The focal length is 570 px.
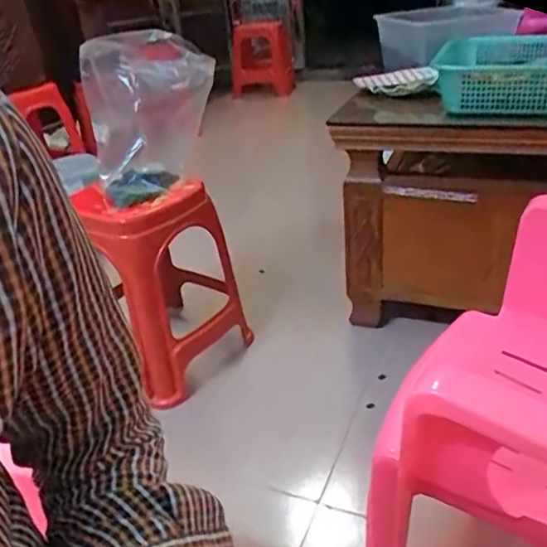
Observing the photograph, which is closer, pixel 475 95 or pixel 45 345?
pixel 45 345

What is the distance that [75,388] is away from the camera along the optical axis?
1.012ft

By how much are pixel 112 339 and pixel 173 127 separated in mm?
1046

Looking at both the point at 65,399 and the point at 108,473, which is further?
the point at 108,473

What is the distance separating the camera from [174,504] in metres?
0.345

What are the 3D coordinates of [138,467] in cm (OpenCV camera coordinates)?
(-8.8, 12.7, 37.1)

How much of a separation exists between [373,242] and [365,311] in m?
0.313

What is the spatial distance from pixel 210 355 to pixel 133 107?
71.7cm

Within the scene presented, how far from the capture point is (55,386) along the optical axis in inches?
11.69

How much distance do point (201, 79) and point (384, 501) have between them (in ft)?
3.005

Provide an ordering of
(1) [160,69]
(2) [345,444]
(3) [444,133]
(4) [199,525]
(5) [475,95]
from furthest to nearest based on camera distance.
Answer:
(2) [345,444]
(1) [160,69]
(3) [444,133]
(5) [475,95]
(4) [199,525]

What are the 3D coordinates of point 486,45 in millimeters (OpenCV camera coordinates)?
(365, -392, 973)

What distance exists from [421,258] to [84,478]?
3.233 feet

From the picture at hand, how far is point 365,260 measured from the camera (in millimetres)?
1254

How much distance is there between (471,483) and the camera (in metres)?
0.588

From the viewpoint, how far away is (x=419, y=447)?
1.942 ft

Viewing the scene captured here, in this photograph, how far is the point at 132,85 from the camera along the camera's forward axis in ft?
3.656

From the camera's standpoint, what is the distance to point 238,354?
5.027 ft

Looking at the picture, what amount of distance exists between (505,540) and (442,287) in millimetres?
519

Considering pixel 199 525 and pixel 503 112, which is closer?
pixel 199 525

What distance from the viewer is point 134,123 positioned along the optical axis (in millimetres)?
1129

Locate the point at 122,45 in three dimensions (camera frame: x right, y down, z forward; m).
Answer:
(-0.291, -0.440, 1.093)

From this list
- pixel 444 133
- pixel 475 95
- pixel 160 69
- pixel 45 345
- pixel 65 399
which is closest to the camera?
pixel 45 345
